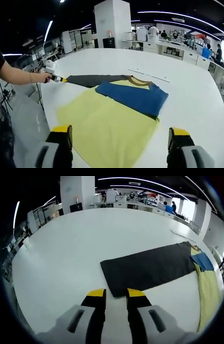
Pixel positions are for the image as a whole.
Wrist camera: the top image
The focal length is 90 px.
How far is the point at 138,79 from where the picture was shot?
448 millimetres

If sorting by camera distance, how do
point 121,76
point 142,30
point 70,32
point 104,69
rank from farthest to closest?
point 70,32, point 142,30, point 104,69, point 121,76

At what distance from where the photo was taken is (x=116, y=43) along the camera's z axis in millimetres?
2490

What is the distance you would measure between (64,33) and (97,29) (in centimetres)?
375.3

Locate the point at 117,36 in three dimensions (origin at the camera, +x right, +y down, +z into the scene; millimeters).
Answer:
(145, -1535, 2406)

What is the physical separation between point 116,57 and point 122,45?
2113mm

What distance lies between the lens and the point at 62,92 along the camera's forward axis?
1.442ft

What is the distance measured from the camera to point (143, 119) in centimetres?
24.9

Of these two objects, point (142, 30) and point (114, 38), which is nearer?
point (142, 30)

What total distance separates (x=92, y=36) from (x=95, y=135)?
22.099ft

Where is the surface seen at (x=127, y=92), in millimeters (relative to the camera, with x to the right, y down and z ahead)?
(70, 37, 368)

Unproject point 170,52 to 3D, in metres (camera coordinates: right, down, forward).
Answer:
(2.989, -1.687, 3.429)

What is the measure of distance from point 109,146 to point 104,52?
1.117m

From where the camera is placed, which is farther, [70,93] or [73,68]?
[73,68]

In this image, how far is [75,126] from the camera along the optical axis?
10.00 inches

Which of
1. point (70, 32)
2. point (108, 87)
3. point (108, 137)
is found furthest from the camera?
point (70, 32)

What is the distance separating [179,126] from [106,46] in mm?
2783

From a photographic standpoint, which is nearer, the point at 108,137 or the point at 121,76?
the point at 108,137

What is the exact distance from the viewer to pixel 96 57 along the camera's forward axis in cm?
98.6

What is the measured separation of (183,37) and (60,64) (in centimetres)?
629.0

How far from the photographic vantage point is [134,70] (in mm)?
555

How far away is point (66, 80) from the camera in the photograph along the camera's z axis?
531 millimetres

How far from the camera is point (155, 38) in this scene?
1.814m
